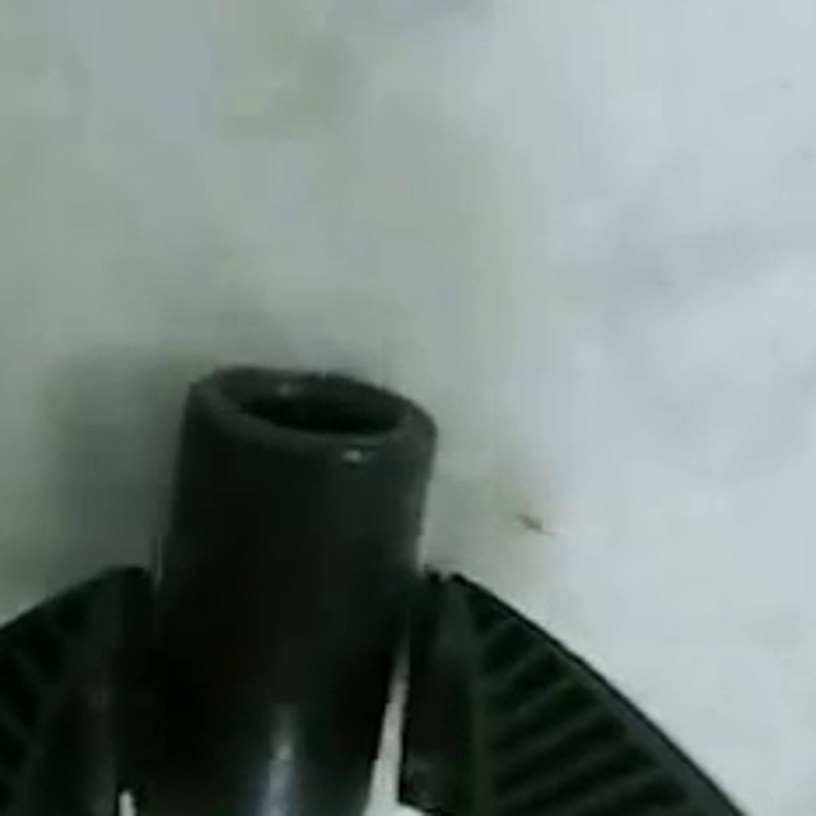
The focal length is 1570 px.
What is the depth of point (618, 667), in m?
0.129
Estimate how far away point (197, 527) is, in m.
0.121
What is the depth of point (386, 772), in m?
0.133
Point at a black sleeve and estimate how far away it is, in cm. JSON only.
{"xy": [292, 492], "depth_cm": 11.7}
